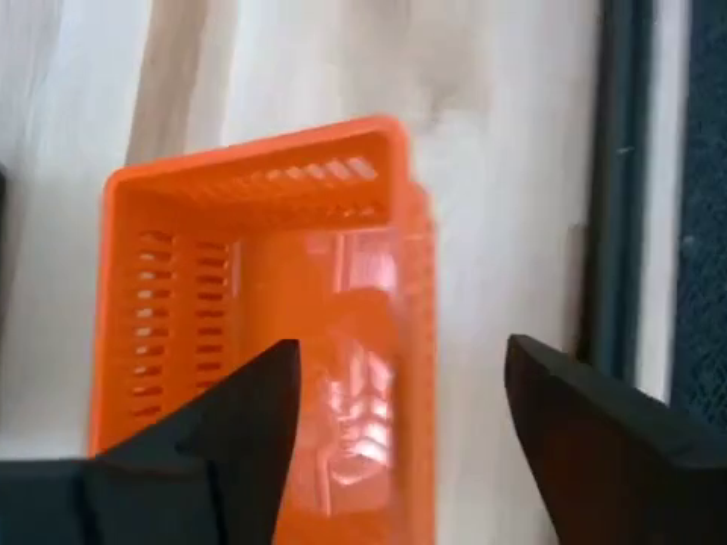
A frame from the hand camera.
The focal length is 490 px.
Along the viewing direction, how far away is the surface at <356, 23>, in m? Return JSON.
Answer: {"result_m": 0.257}
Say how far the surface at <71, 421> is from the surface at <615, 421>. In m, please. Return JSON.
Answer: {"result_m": 0.239}
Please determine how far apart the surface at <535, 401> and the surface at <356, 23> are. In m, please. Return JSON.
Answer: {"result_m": 0.230}
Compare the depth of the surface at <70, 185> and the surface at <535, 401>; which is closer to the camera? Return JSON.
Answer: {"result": "surface at <535, 401>"}
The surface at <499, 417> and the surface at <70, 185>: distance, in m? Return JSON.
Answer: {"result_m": 0.239}
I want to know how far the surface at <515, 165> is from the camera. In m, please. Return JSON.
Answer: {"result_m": 0.256}
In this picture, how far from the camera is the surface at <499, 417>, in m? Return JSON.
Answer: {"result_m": 0.243}
